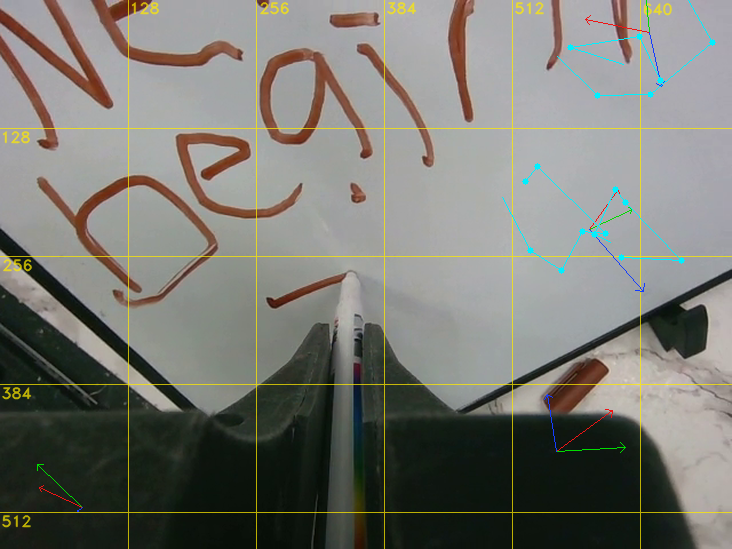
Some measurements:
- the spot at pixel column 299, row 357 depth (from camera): 11.5cm
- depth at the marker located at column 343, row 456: 9.5cm
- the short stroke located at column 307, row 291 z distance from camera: 18.8cm
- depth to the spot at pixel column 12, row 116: 13.4cm
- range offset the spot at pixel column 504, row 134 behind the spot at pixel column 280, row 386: 7.7cm
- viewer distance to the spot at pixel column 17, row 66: 12.9cm
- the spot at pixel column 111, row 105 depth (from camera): 13.9cm
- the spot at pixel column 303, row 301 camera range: 19.0cm
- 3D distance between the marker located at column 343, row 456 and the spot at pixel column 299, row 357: 2.9cm
